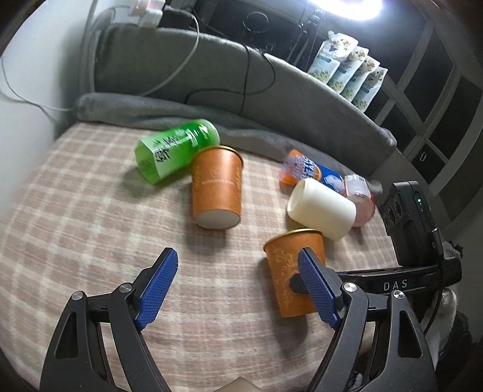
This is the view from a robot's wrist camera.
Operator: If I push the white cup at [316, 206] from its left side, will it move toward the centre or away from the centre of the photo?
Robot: away from the centre
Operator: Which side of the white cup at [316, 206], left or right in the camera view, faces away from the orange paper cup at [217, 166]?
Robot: right
